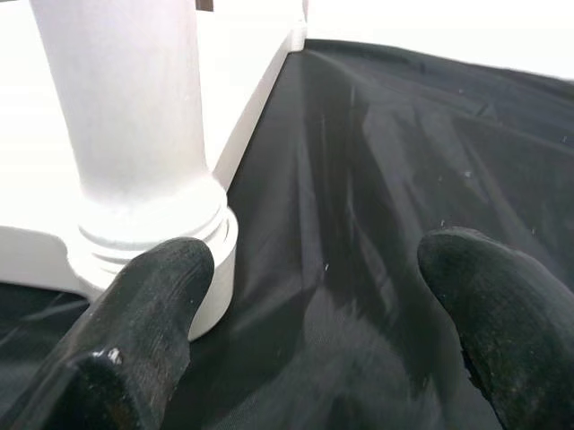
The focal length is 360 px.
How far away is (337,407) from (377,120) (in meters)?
0.250

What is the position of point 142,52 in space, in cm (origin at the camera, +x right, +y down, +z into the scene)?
(-3.3, -3.6, 8.1)

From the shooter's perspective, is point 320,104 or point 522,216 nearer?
point 522,216

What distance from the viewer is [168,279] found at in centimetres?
7.4

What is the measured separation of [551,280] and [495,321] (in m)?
0.013

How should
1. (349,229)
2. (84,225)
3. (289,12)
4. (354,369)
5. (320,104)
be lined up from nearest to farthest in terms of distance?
(84,225) < (354,369) < (349,229) < (320,104) < (289,12)

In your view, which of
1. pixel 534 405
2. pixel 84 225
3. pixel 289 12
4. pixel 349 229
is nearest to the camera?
pixel 534 405

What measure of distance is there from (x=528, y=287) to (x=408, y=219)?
0.462 ft

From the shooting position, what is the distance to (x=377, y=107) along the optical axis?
1.114 ft

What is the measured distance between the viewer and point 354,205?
0.704ft

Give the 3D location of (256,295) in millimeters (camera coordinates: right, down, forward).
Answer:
(-13, 37, 157)

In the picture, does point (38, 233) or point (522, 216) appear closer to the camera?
point (38, 233)

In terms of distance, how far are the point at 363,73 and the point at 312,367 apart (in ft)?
1.237

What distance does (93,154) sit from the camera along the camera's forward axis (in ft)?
0.307

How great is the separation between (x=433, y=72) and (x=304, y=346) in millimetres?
415

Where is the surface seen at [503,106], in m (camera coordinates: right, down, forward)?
(0.229, -0.110, 0.382)

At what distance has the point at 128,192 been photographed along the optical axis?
10.0cm

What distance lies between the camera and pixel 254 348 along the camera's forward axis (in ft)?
0.446

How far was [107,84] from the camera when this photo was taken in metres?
0.082

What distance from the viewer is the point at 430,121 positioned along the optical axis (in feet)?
1.063

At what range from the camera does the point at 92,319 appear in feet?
0.205

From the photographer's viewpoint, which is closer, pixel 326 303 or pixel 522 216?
pixel 326 303

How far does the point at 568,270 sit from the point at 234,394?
0.568 ft
